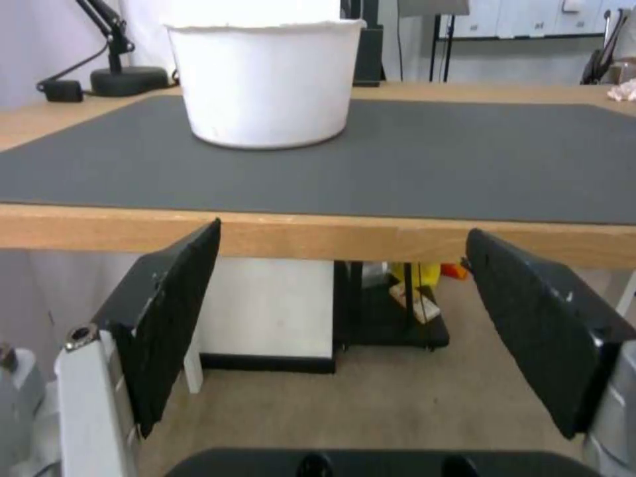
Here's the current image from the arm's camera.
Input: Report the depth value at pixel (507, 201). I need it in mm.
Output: 260 mm.
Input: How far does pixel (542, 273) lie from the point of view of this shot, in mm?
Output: 89 mm.
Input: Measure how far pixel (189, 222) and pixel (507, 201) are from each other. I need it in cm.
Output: 25.1 cm.
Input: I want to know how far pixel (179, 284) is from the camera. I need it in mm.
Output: 97 mm.
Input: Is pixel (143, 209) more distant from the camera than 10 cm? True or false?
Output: True.
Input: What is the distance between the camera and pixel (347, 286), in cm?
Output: 128.5 cm.
